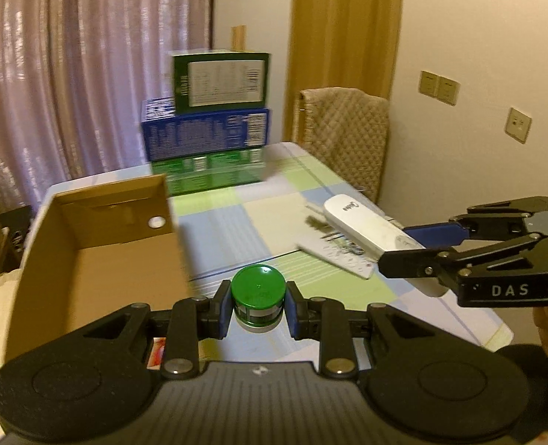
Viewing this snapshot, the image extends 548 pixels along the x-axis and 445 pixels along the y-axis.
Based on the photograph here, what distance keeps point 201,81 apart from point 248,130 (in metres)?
0.155

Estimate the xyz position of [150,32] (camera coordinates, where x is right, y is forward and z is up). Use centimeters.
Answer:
(-62.7, 107.2, 98.4)

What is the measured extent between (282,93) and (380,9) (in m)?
0.533

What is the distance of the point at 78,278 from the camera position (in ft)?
1.265

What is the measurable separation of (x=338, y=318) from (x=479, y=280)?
78 millimetres

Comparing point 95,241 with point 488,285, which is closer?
point 488,285

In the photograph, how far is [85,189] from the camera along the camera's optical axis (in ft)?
1.254

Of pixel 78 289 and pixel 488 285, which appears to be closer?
pixel 488 285

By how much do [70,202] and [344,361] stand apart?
48.9 cm

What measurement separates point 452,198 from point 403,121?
1.209 ft

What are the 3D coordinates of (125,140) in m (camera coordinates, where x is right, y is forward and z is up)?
(-0.843, 1.373, 0.471)

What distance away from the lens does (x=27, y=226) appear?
109.5 centimetres

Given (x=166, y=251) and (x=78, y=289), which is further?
(x=166, y=251)

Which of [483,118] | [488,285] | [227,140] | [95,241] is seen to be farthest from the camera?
[483,118]

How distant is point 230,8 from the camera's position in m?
0.966

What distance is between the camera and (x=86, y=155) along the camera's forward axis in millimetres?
1274

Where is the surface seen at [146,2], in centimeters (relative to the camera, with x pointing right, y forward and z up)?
(-63.6, 96.1, 113.2)

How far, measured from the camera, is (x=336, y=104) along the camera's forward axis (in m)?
0.848

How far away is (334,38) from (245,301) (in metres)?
0.914

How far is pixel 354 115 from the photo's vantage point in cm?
90.0

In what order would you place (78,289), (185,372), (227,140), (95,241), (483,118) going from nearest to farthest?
(185,372)
(78,289)
(95,241)
(227,140)
(483,118)

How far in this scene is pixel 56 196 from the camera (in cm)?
36.0

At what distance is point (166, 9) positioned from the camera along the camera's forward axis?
102.0cm
